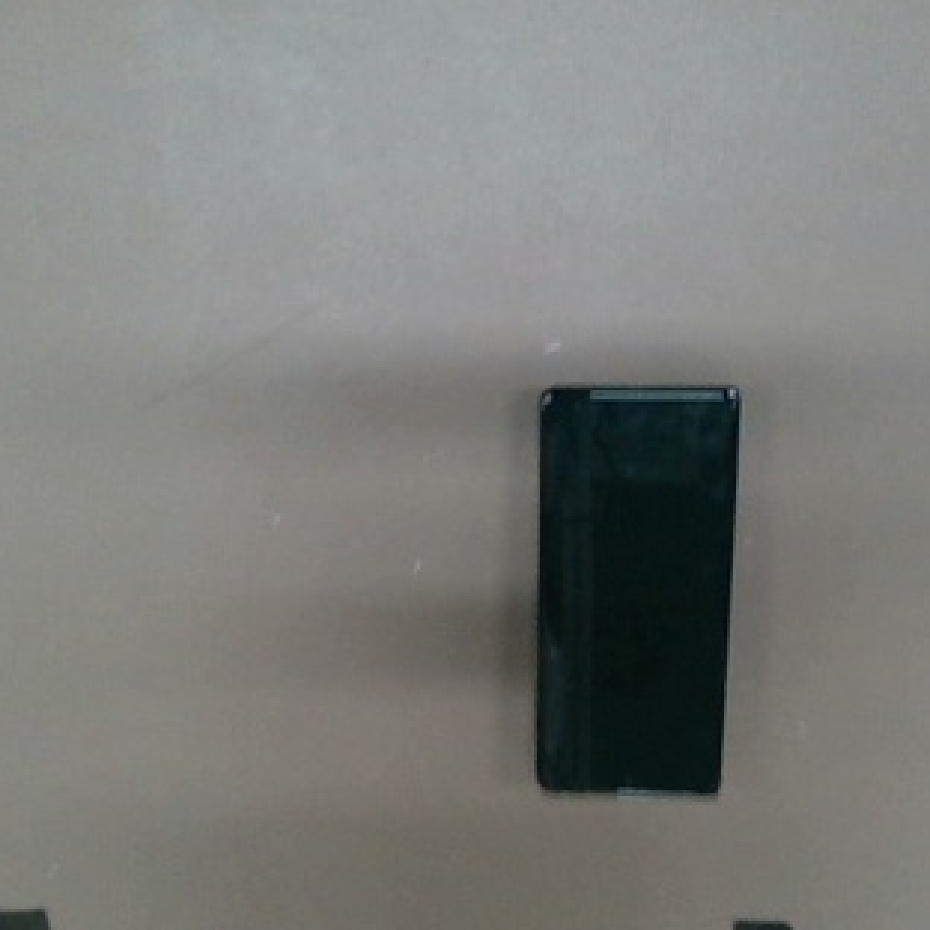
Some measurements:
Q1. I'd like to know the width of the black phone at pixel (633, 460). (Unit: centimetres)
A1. I'd say 6.9 cm.

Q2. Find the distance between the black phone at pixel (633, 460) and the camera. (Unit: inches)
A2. It's 16.2 in away.

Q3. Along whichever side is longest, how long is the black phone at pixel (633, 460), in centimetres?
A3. Around 15.5 cm long.

